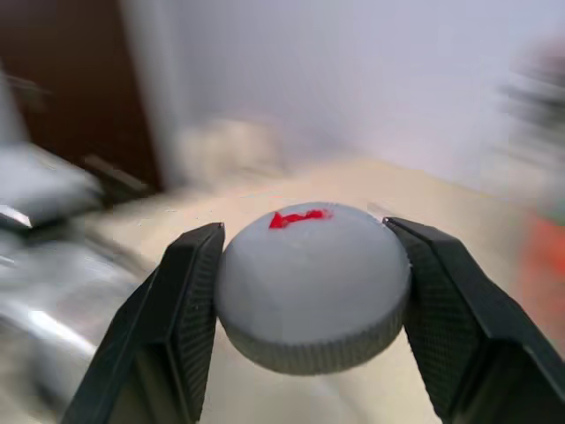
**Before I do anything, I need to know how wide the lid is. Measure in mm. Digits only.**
43

